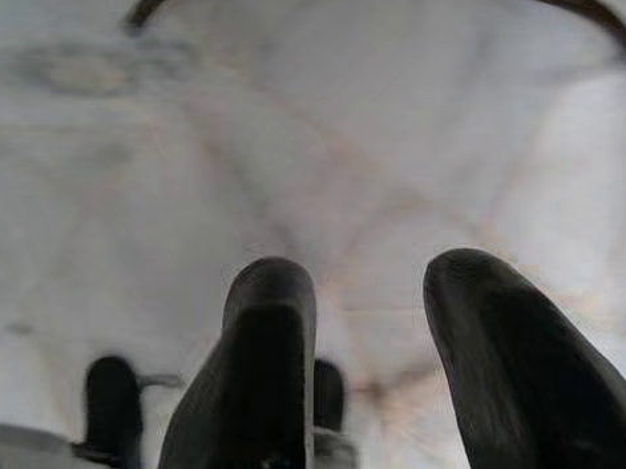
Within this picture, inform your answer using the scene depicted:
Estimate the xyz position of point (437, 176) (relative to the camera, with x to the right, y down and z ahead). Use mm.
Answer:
(150, -69, 649)

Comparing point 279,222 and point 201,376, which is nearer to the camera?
point 201,376

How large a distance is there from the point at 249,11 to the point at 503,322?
2.454ft

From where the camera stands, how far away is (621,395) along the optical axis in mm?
64

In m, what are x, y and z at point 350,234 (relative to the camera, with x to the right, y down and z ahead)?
(0.044, 0.001, 0.647)

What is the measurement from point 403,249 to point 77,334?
1.368ft

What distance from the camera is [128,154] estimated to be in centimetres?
69.6

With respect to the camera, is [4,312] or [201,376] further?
[4,312]

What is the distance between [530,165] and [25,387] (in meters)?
0.679

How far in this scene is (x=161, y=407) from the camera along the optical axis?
638 mm

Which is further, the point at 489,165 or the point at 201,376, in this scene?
the point at 489,165

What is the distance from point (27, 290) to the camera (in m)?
0.679

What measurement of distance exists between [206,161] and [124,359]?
26.7 cm

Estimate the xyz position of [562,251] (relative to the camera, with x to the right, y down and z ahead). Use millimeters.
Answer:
(291, 21, 625)

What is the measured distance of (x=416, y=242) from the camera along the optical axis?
2.094 feet

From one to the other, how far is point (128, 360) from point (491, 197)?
0.482 metres

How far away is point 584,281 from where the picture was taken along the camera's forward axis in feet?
2.031

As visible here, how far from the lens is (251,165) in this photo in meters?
0.673

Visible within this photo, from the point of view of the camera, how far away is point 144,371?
646 mm

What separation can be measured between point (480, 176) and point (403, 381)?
0.260 meters

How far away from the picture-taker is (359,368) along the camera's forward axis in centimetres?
62.2
